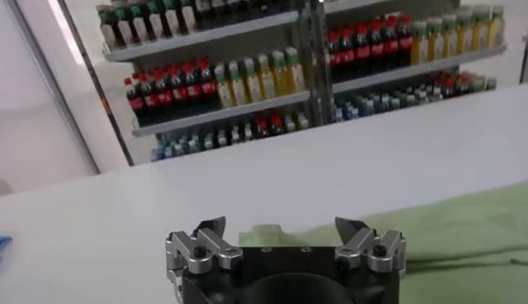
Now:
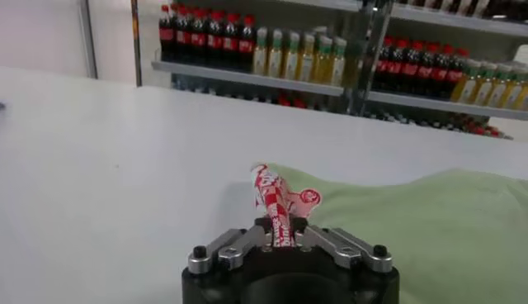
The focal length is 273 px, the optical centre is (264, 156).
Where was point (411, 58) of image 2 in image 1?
[360, 41]
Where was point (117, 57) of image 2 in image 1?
[104, 133]
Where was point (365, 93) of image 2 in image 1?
[329, 89]
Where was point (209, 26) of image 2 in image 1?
[171, 82]
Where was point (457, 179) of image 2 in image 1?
[397, 165]
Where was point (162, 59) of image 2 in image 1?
[141, 126]
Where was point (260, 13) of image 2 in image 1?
[213, 52]
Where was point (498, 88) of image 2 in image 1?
[451, 38]
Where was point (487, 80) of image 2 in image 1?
[438, 35]
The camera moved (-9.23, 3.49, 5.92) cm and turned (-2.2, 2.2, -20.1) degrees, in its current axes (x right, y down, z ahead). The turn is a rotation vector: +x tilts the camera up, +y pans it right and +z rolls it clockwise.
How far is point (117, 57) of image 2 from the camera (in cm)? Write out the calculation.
Same point in image 1: (104, 133)
Lens distortion: small
Without the rotation = (104, 133) rotated by (2.2, -2.2, 20.1) degrees = (109, 65)
Parallax in x = 109 - 117 = -8 px, too small to triangulate
Estimated depth ≈ 180.1 cm
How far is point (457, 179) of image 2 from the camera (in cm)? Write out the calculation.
Same point in image 1: (397, 165)
Lens distortion: small
Without the rotation = (397, 165) rotated by (2.2, -2.2, 20.1) degrees = (375, 197)
Parallax in x = 375 - 457 = -82 px
Pixels from centre = 375 - 264 = 111 px
Depth = (focal length · move right - pixels from centre · move ahead) / parallax = (273 · (-9.23) - 111 · 5.92) / (-82) = (-2519.79 - 657.12) / (-82) = -3176.91 / (-82) = 38.7 cm
